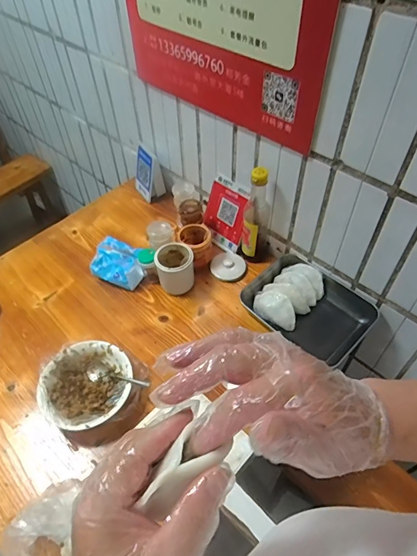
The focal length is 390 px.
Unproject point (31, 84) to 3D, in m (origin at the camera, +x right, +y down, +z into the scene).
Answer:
(-0.639, -0.699, 1.407)

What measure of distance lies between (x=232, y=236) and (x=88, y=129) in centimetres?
68.4

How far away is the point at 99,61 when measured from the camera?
3.330 ft

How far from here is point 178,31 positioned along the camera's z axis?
29.89 inches

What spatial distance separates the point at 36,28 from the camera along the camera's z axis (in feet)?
3.746

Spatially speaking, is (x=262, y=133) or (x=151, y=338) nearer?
(x=262, y=133)

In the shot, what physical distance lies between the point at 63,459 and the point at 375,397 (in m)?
0.610

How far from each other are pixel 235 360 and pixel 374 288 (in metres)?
0.648

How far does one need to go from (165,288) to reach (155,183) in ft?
1.133

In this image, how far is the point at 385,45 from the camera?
1.747 feet

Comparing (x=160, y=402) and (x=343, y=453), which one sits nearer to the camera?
(x=343, y=453)

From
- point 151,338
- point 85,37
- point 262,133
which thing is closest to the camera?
point 262,133

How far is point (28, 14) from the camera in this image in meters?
1.124

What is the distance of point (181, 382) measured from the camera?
9.86 inches

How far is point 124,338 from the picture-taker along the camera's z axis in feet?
2.770

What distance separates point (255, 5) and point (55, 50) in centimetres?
77.7

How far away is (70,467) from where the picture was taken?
0.682m

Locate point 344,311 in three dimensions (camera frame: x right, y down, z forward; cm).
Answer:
(30.2, 7.3, 86.0)

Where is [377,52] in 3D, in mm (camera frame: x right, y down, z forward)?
(237, -316, 544)

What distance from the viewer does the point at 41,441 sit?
709 millimetres

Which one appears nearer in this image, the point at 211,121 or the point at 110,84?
the point at 211,121

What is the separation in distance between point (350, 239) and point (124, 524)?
0.692 m

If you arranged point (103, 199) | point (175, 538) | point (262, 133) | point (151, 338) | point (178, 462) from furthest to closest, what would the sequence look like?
point (103, 199) > point (151, 338) > point (262, 133) > point (178, 462) > point (175, 538)
